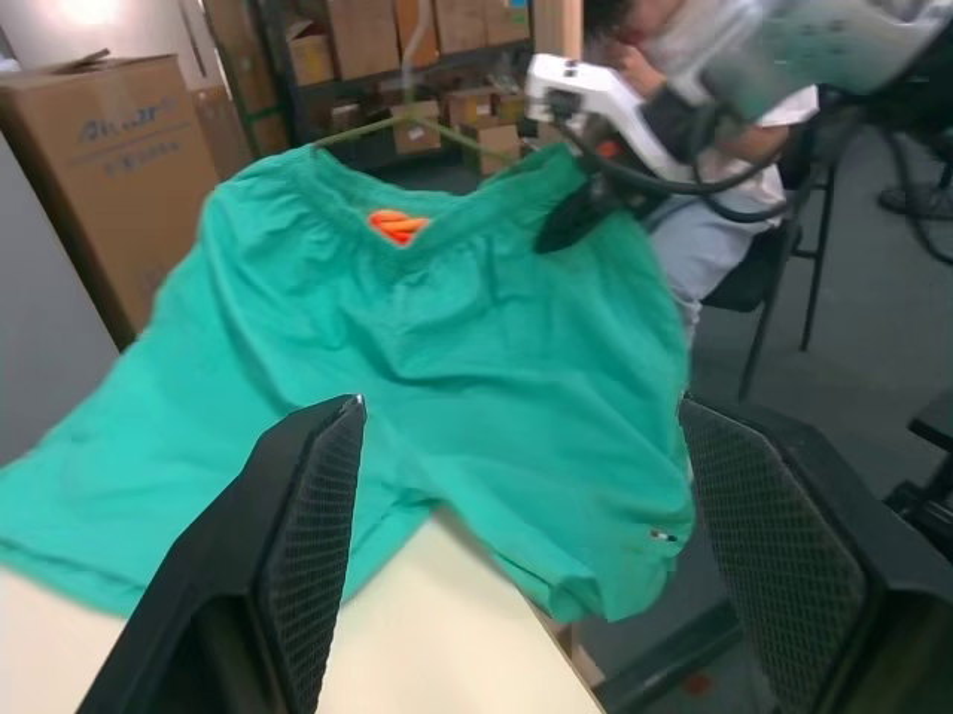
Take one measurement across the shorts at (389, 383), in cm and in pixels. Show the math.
True size ≈ 40.0 cm
Endpoints: (102, 383), (685, 383)
Apparent size = 685 − 102 = 583 px
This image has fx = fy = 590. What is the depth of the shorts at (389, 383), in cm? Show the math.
Depth = focal length × true size ÷ apparent size = 590 × 40.0 ÷ 583 = 40.5 cm
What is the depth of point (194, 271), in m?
0.45
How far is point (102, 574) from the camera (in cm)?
31.1
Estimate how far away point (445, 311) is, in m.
0.40
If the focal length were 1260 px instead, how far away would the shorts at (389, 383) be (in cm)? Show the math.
Depth = focal length × true size ÷ apparent size = 1260 × 40.0 ÷ 583 = 86.4 cm
